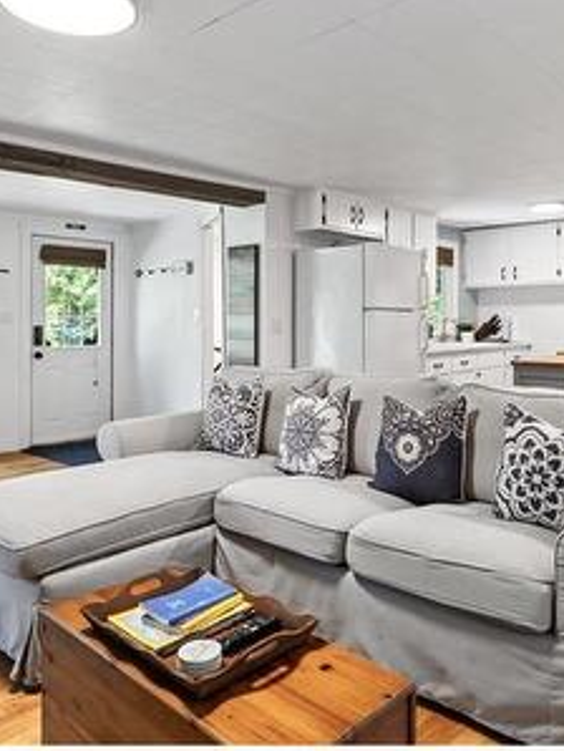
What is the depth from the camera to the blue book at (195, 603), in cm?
158.0
